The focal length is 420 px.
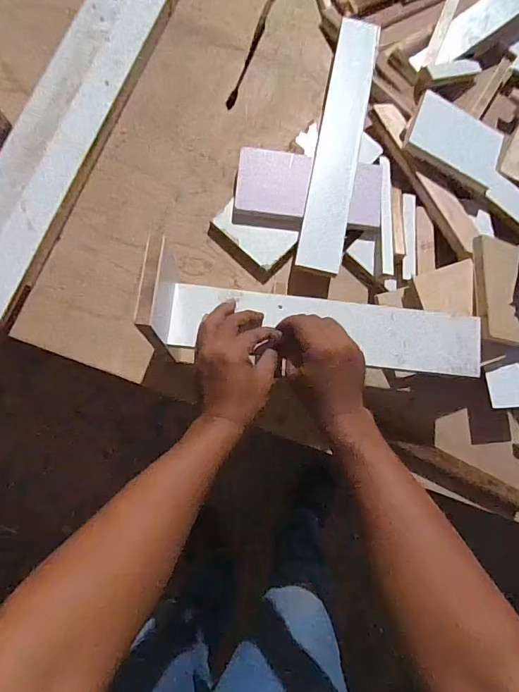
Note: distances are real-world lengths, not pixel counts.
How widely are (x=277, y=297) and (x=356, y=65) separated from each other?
0.404m

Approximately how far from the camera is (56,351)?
60.7 cm

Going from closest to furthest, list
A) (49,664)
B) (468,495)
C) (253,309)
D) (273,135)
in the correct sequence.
1. (49,664)
2. (253,309)
3. (468,495)
4. (273,135)

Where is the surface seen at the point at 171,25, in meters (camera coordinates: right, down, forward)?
(-0.142, -0.517, 0.681)

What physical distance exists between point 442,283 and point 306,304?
206 millimetres

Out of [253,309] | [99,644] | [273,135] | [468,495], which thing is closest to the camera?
[99,644]

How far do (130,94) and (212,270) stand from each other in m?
0.311

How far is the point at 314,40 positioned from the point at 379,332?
52.6 cm

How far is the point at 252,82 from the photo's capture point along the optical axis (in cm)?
68.9

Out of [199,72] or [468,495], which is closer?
[468,495]

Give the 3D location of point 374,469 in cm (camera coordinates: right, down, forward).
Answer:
(11.0, 11.9, 40.6)

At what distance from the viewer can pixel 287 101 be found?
0.690 m

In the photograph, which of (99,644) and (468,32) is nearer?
(99,644)

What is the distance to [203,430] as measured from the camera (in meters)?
0.431

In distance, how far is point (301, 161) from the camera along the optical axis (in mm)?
626

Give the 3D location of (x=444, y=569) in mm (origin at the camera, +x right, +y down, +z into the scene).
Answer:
(155, 188, 355)

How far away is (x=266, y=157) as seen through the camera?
0.630 meters

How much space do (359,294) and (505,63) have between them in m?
0.474

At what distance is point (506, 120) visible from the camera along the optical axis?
0.713 meters

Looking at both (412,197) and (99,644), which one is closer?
(99,644)

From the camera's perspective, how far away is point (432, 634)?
329mm

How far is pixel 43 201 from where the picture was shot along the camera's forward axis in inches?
23.19

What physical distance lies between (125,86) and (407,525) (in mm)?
720
